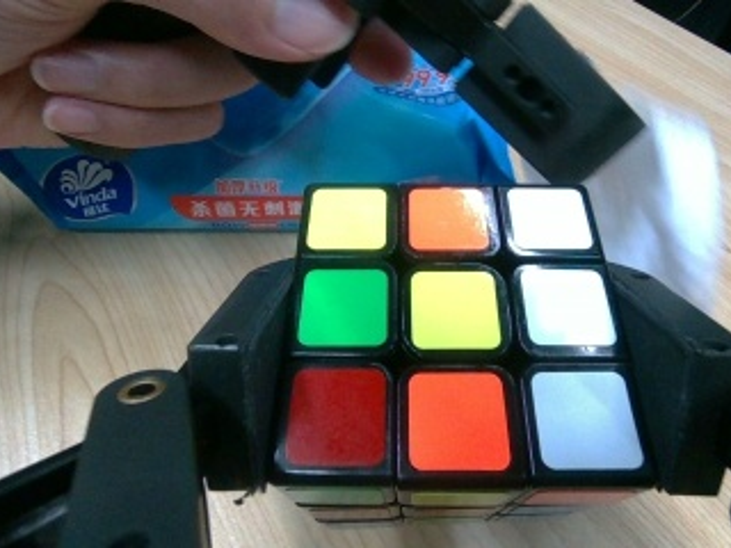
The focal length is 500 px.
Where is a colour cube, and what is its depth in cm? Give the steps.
Location: (458, 416)
Edges: (288, 353), (627, 353)
Size in the image = 627 - 288 = 339 px
Real size: about 5.0 cm
Depth = focal length * real size / size in the image = 500 * 5.0 / 339 = 7.4 cm
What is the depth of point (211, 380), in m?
0.065
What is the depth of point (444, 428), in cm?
6.7
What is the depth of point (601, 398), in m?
0.069
